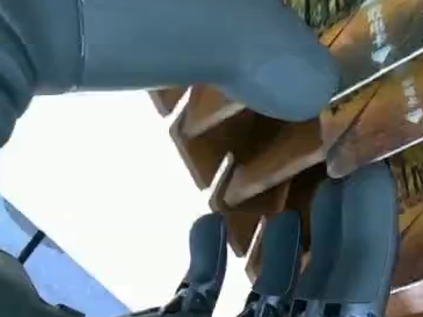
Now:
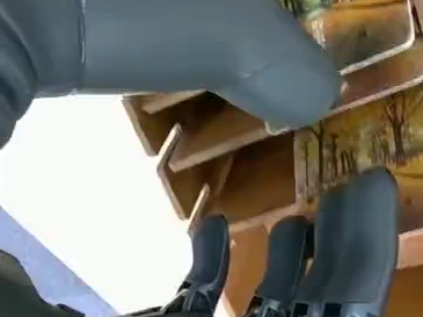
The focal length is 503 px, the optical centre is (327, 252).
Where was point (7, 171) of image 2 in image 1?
[58, 207]
